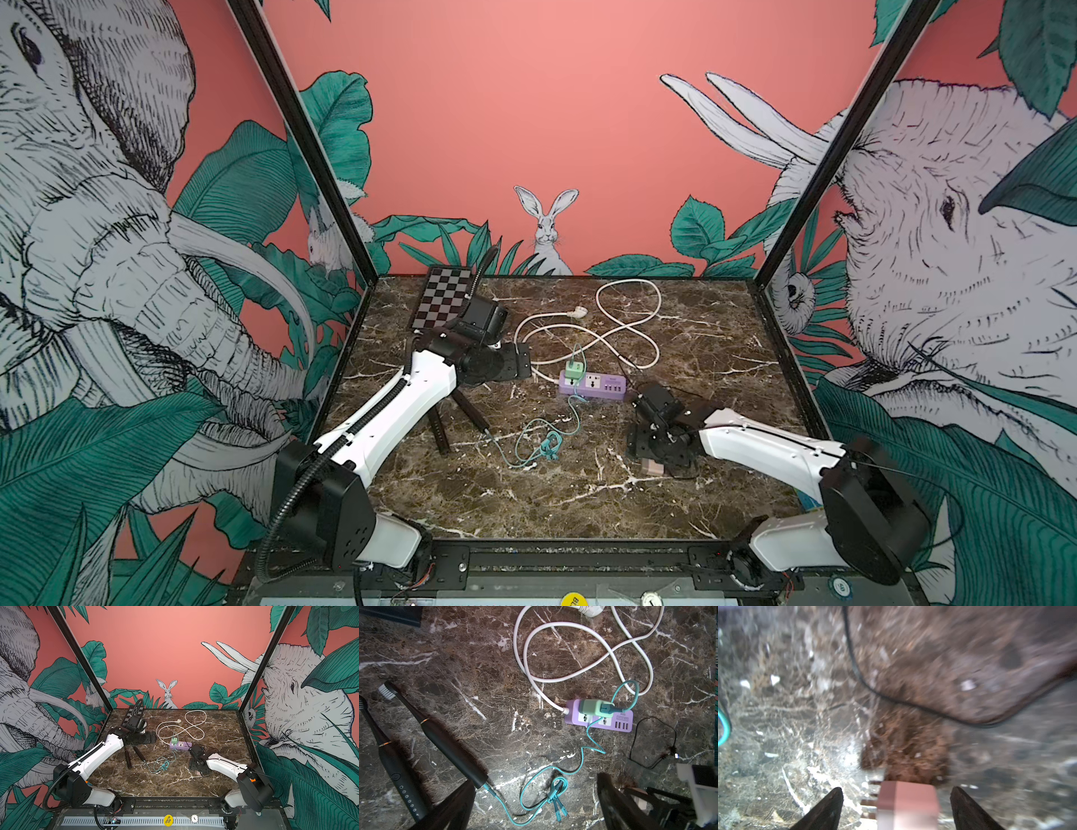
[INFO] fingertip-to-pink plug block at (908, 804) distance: 1 cm
